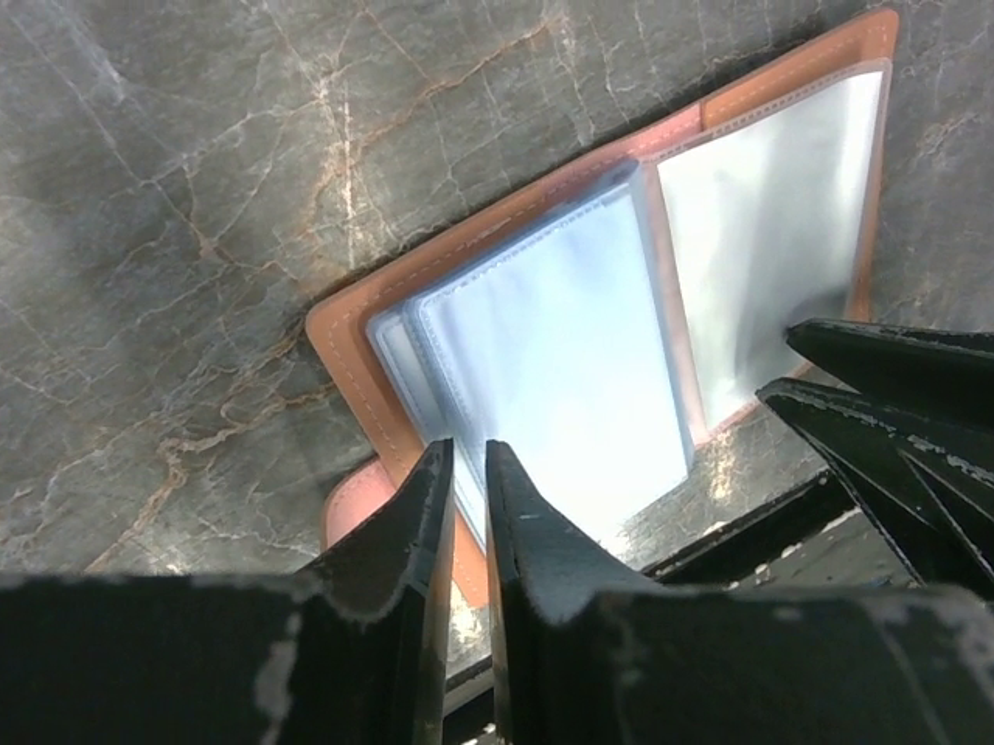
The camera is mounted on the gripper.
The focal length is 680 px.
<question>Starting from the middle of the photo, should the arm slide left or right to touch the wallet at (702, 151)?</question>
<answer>Right</answer>
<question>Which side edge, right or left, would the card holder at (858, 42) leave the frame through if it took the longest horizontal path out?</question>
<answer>Left</answer>
